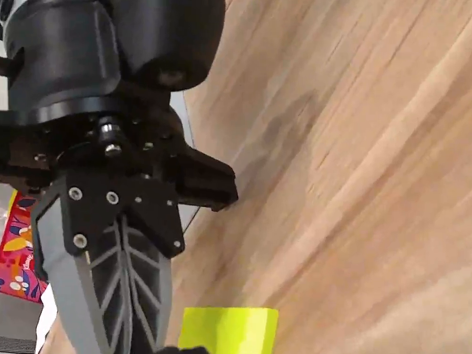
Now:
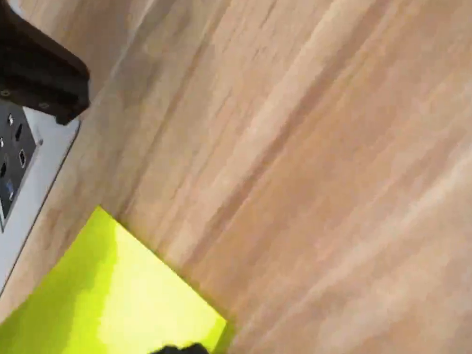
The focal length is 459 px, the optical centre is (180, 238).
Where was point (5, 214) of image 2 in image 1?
hidden
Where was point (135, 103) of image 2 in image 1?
[241, 193]
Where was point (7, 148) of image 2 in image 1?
hidden
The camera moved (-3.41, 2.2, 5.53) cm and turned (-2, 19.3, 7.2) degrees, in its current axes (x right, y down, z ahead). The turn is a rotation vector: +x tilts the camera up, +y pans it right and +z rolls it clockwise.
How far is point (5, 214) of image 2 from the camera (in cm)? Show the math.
Same point in image 1: hidden, so can't triangulate
Depth by eye ≈ 27.6 cm
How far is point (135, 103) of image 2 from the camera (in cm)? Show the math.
Same point in image 1: (241, 193)
Lens distortion: small
Without the rotation = (241, 193) rotated by (2, -19.3, -7.2) degrees = (78, 178)
Disparity in y = 178 − 103 = 75 px
Pixels from centre = 178 − 238 = -60 px
Depth = (focal length × move down − pixels from centre × move ahead) ÷ disparity = (459 × 2.2 − (-60) × 5.53) ÷ 75 = (1009.8 − (-331.8)) ÷ 75 = 1341.6 ÷ 75 = 17.9 cm
